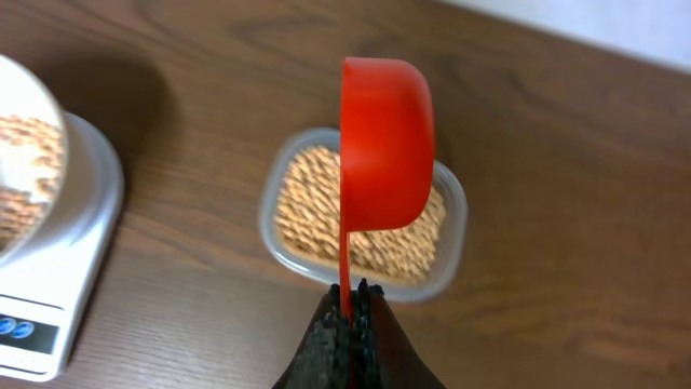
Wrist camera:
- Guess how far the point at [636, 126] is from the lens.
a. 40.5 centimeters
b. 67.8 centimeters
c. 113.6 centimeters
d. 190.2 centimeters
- a
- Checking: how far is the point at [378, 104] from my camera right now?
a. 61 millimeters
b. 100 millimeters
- b
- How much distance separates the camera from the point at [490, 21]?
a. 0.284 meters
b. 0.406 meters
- b
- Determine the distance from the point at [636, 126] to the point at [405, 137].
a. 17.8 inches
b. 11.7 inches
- a
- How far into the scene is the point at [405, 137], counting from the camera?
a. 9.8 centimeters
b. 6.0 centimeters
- a
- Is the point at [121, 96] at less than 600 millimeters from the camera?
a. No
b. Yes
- b
